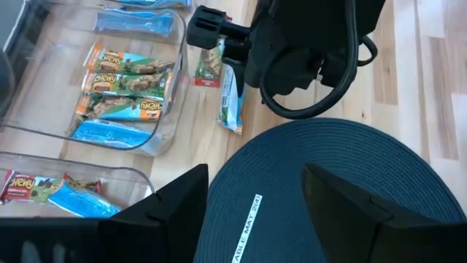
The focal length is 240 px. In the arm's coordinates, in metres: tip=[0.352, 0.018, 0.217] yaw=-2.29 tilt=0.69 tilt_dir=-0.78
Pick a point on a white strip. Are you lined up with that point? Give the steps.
White strip: at (258, 197)
Spot straight below the gripper: (234, 203)
Offset right in the image ≈ 0.032 m
Offset up in the image ≈ 0.007 m
Image right, in the arm's axes = (cos(yaw), sin(yaw)) = (cos(-2.29), sin(-2.29)) = (-0.659, -0.752)
Image up, in the arm's axes = (-sin(yaw), cos(yaw)) = (0.752, -0.659)
Move = offset right * image right + offset up * image up = 0.032 * (-0.659, -0.752) + 0.007 * (0.752, -0.659) = (-0.016, -0.029) m
New position = tip + move = (0.352, 0.018) + (-0.016, -0.029) = (0.336, -0.011) m
Length of the move = sqrt((-0.016)^2 + (-0.029)^2) = 0.033 m
Lined up (within 0.02 m)? 0.033 >= 0.02, so no
